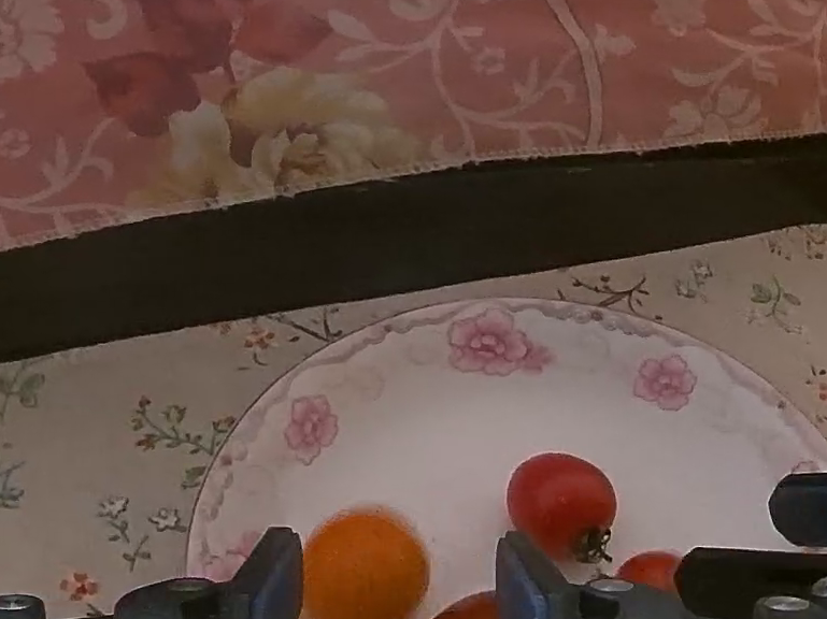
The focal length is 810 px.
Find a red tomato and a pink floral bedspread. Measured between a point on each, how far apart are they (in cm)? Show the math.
Red tomato: pixel (558, 499), depth ≈ 17.8 cm
Pink floral bedspread: pixel (69, 52), depth ≈ 19.7 cm
Difference in the image plane ≈ 17.3 cm
Depth difference = 19.7 - 17.8 = 1.9 cm
Distance = √(difference in the image plane² + depth difference²) = √(17.3² + 1.9²) = 17.4 cm
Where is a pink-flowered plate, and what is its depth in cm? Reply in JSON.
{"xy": [415, 416], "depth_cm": 21.2}
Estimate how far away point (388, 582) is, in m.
0.16
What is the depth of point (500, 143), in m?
0.24
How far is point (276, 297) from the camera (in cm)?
25.2
